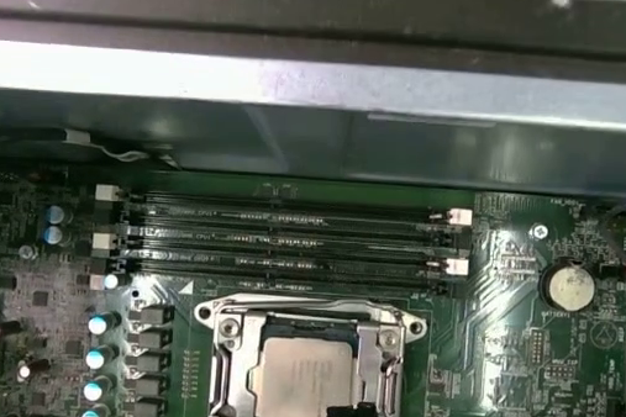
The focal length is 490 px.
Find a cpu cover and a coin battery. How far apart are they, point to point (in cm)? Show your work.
Cpu cover: pixel (390, 332), depth ≈ 21.1 cm
Coin battery: pixel (569, 285), depth ≈ 21.3 cm
Offset across the image ≈ 8.1 cm
Depth offset = 21.3 - 21.1 = 0.2 cm
Total distance = √(offset across the image² + depth offset²) = √(8.1² + 0.2²) = 8.1 cm
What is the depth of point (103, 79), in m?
0.070
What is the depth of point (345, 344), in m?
0.210
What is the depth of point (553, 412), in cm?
21.8
